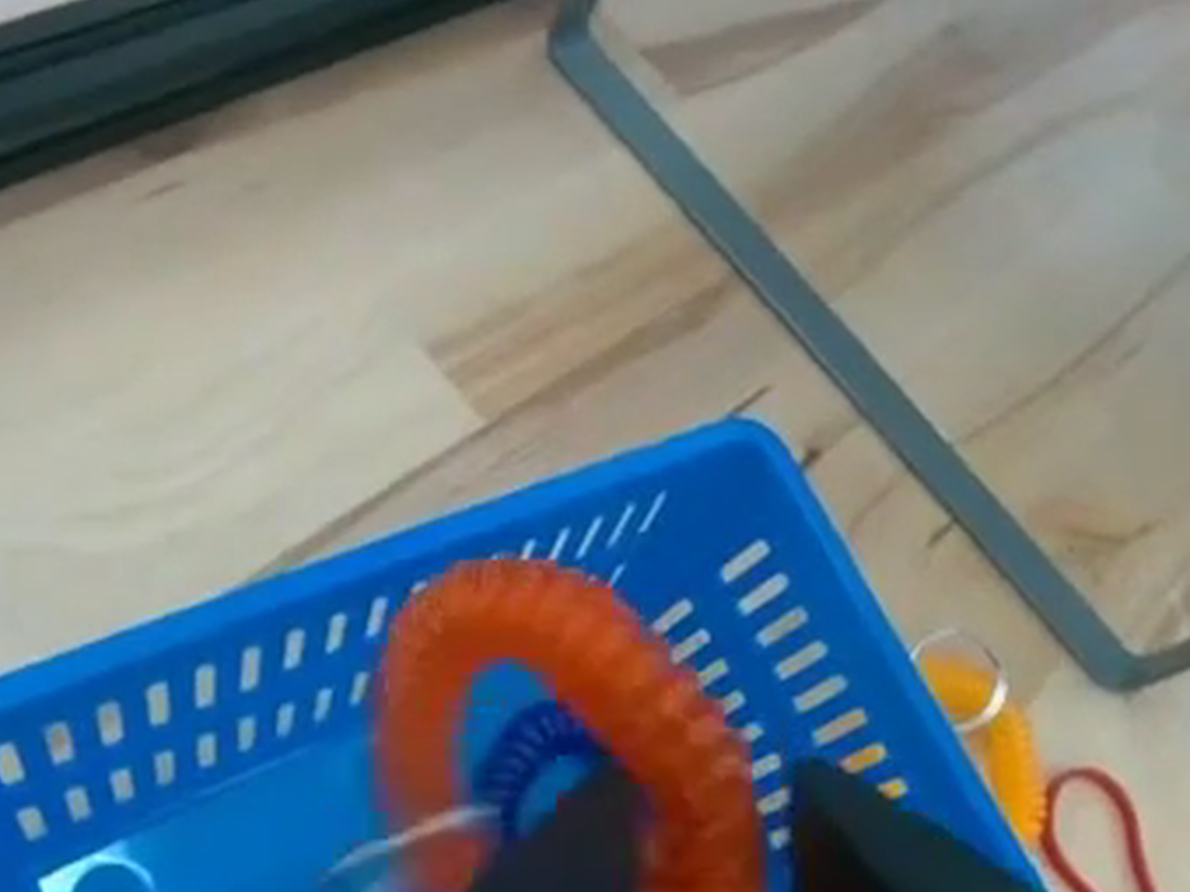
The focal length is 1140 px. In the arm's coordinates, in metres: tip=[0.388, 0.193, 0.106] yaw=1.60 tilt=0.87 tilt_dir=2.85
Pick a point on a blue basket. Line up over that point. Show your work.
Blue basket: at (96, 816)
Spot straight below the gripper: (724, 809)
Error right in the image: about -0.064 m
Error up in the image: about 0.021 m
Image right, in the arm's axes = (cos(yaw), sin(yaw)) = (cos(1.60), sin(1.60)) = (-0.029, 1.000)
Image up, in the arm's axes = (-sin(yaw), cos(yaw)) = (-1.000, -0.029)
Move = error right * image right + error up * image up = -0.064 * (-0.029, 1.000) + 0.021 * (-1.000, -0.029) = (-0.019, -0.065) m
Target = tip + move = (0.388, 0.193) + (-0.019, -0.065) = (0.369, 0.128) m
Distance to move = sqrt((-0.019)^2 + (-0.065)^2) = 0.068 m
Lined up before the move (within 0.02 m)? 0.068 >= 0.02, so no
